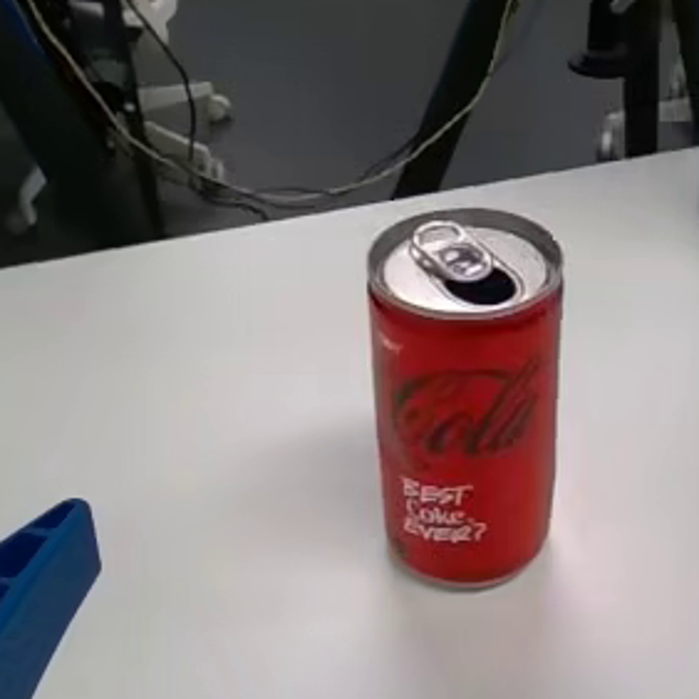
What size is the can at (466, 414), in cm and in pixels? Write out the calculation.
True size ≈ 11.0 cm
Endpoints: (466, 209), (466, 586)
Apparent size = 586 - 209 = 377 px
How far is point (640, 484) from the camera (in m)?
0.319
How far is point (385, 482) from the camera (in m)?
0.285
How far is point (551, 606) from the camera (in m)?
0.277
